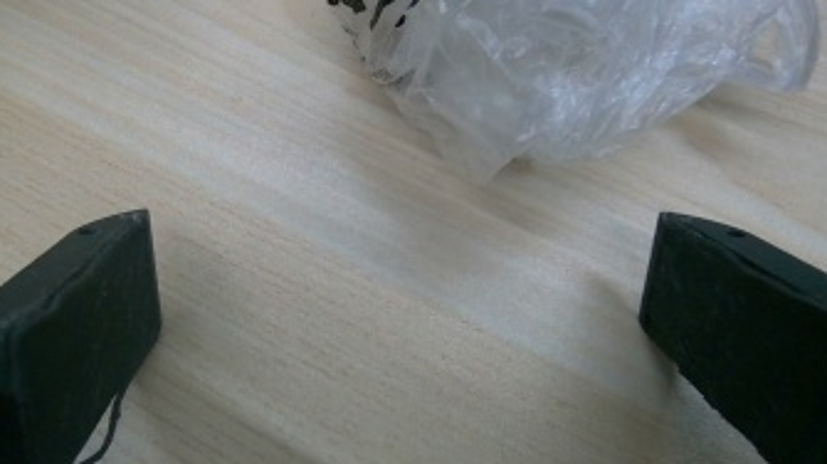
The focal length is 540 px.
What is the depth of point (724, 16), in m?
0.093
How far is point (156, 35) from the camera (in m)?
0.133
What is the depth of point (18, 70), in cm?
12.8
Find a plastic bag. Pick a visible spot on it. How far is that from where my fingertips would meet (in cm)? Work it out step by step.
Where the fingertips would meet: at (392, 228), depth: about 11.2 cm
Plastic bag: at (581, 23), depth: about 8.5 cm
Ahead = object depth - fingertip depth = 8.5 - 11.2 = -2.7 cm
Right of the fingertips: about 2.8 cm
Down from the fingertips: about -3.4 cm
Total distance = sqrt(ahead^2 + right^2 + down^2) = sqrt((-2.7)^2 + 2.8^2 + (-3.4)^2) = 5.2 cm
